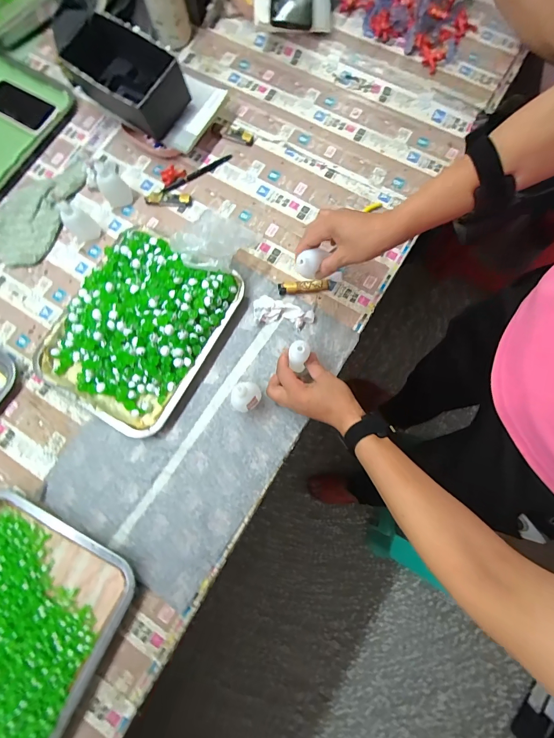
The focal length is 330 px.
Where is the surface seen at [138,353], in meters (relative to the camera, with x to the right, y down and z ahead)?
(-0.204, -0.023, 0.491)

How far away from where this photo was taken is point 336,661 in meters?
1.030

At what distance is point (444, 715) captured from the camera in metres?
0.995

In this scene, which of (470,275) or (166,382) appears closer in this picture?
(166,382)

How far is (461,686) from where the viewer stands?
1.015 m

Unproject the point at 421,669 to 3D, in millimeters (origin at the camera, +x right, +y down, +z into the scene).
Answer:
(435, 906, 1007)

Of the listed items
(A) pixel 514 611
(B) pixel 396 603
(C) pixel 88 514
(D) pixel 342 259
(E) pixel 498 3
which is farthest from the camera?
(B) pixel 396 603

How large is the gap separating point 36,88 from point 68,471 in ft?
2.306

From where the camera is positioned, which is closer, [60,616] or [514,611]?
[514,611]

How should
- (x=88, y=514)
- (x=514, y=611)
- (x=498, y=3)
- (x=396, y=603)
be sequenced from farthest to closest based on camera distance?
1. (x=396, y=603)
2. (x=498, y=3)
3. (x=88, y=514)
4. (x=514, y=611)

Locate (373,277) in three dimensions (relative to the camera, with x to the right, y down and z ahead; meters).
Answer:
(0.159, -0.151, 0.550)

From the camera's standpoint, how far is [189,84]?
0.569 m

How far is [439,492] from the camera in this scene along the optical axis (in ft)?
1.114

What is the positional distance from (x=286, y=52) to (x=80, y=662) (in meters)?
1.035

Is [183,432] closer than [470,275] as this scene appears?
Yes

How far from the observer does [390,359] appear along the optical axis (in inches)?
49.81

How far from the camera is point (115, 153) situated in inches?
24.34

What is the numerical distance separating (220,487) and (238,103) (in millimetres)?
675

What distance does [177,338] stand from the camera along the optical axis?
0.492 m

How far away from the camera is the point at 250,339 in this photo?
20.88 inches

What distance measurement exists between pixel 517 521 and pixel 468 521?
0.588 ft

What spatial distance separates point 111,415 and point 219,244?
0.300m

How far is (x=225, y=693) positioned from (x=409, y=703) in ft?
1.833
